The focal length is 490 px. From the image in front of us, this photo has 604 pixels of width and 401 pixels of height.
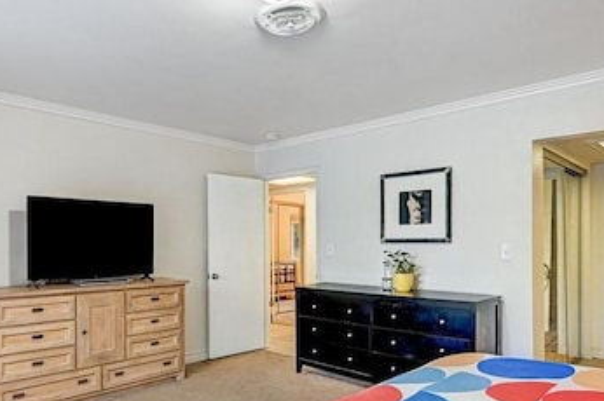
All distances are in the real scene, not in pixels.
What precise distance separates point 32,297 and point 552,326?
5.06 meters

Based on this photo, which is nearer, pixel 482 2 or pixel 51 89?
pixel 482 2

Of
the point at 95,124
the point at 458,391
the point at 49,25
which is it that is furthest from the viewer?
the point at 95,124

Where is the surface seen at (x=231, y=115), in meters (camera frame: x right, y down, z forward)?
(-0.66, -0.74, 4.37)

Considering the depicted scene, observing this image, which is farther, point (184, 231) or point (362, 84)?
point (184, 231)

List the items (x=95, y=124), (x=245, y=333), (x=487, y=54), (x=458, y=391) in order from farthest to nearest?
(x=245, y=333) > (x=95, y=124) > (x=487, y=54) > (x=458, y=391)

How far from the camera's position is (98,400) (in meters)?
3.48

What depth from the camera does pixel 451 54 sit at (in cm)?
318

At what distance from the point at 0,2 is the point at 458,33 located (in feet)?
7.69

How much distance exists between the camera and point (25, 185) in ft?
12.0

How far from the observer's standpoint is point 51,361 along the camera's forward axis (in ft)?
10.5

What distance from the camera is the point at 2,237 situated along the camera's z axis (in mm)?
3468

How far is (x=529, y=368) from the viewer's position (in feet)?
7.22

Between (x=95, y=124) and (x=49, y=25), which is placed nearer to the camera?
(x=49, y=25)

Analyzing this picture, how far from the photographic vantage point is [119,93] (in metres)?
3.63

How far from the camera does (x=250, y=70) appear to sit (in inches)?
129

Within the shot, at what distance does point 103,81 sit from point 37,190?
1127mm

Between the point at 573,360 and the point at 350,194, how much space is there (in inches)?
116

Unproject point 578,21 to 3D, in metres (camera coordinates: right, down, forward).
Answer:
(1.39, -0.90, 2.81)

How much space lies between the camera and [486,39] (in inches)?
117

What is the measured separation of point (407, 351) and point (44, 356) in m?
2.71

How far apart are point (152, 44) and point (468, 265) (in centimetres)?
294

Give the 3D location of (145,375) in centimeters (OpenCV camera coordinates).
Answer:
(-132, 147, 383)
